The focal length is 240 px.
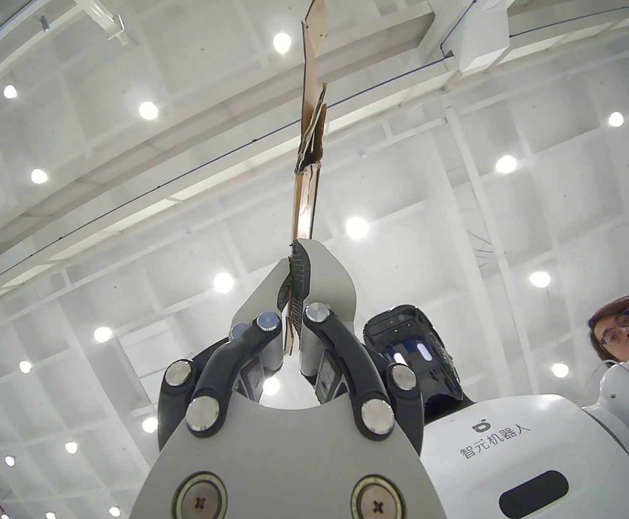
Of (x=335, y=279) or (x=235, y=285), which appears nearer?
(x=335, y=279)

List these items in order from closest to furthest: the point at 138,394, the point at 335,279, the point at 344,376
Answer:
the point at 344,376
the point at 335,279
the point at 138,394

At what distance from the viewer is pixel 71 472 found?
4.029 m

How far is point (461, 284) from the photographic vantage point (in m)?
3.371

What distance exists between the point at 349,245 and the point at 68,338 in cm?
495.5

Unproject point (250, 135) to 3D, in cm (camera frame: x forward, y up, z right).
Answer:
(351.0, 175.5, -72.3)

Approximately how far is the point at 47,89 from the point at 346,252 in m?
4.975

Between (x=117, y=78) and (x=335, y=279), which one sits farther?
(x=117, y=78)

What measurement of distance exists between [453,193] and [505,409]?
382.3cm

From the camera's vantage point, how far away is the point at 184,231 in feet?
12.672

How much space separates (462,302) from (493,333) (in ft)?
2.079

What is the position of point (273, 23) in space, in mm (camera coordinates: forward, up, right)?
(3037, 3136, -313)

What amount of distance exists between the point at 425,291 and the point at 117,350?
5.210m

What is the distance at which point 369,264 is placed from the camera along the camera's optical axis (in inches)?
141.97

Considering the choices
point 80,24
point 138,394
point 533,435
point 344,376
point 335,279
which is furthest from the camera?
point 138,394

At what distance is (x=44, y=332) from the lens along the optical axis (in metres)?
3.956

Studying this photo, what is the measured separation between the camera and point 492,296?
3.197 m

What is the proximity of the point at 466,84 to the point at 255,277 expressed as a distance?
4399 mm

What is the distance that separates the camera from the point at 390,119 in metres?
3.550

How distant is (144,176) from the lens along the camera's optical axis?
11.937 feet

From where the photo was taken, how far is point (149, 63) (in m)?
3.088

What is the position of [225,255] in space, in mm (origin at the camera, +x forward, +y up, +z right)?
(3905, -50, -1211)

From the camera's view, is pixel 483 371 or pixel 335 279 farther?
pixel 483 371
